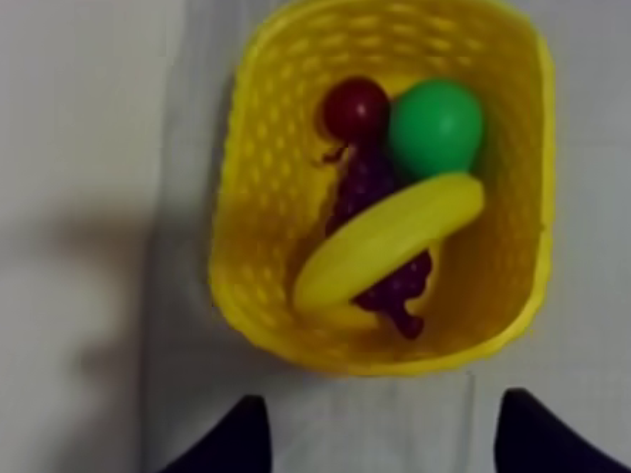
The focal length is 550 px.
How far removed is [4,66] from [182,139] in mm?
185

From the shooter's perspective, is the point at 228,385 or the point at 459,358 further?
the point at 228,385

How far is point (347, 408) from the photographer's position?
38.4 cm

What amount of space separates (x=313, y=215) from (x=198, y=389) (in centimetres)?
17.2

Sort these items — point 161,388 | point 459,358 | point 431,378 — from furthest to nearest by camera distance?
point 161,388, point 431,378, point 459,358

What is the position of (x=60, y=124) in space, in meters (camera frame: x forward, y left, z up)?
(0.344, 0.177, 0.076)

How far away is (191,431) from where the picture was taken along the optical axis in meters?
0.423

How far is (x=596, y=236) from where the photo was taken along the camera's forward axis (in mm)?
356

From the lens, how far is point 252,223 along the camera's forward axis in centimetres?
32.5

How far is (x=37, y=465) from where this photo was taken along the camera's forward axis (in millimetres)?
331

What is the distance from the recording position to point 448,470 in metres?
0.360

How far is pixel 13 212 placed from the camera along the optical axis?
0.316m

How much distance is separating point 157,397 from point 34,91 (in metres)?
0.262

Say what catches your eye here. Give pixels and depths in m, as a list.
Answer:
- small red fruit (356,107): 0.350 m
- round green fruit (437,127): 0.323 m
- banana (384,236): 0.312 m
- yellow basket (527,222): 0.284 m

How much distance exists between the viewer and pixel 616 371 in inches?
13.42

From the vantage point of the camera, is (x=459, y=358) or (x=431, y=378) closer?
(x=459, y=358)

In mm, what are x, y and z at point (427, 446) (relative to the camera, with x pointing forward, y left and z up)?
(366, -77, -150)

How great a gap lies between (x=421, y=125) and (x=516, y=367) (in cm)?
18.0
